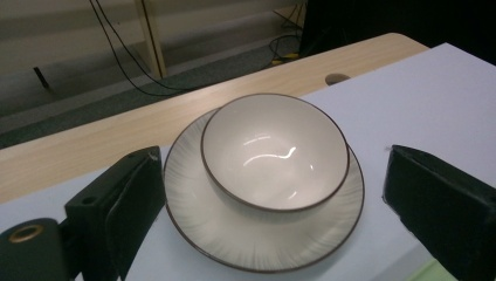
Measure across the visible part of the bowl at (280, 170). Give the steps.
Physical size ≈ 11.3 cm
Opposite edges: (203, 138), (347, 167)
Size in the image = √((347 - 203)² + (167 - 138)²) = 147 px
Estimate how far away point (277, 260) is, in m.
0.192
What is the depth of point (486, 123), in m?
0.329
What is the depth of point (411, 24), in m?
0.833
